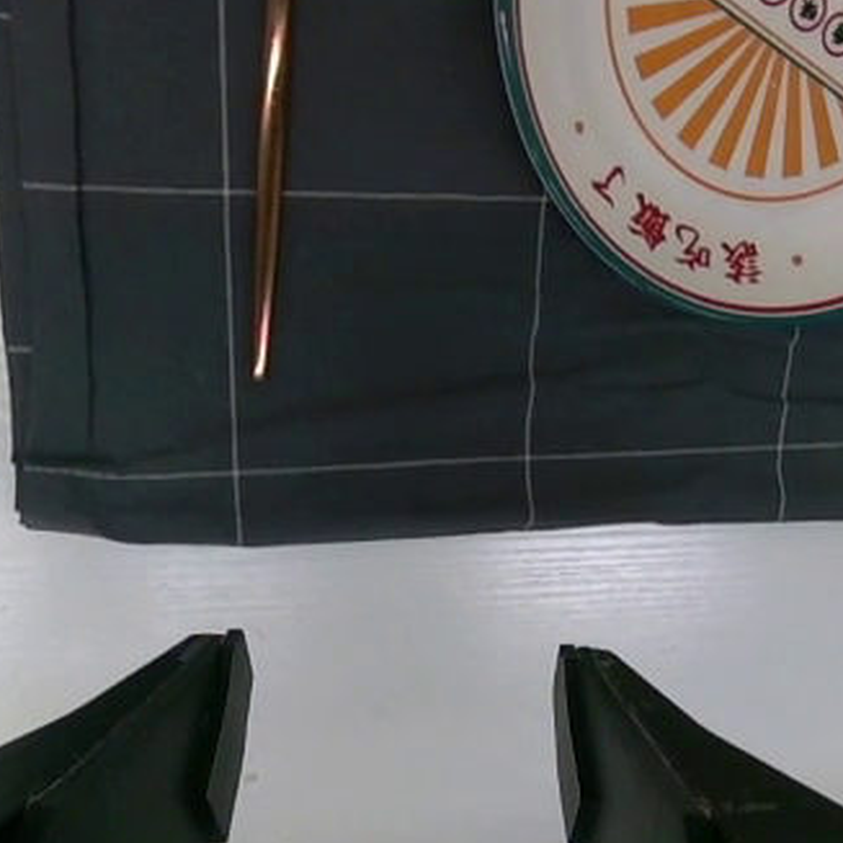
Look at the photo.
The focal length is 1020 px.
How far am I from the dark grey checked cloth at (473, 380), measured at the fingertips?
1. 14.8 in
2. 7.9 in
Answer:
2
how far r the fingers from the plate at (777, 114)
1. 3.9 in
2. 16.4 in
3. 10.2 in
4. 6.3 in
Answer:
3
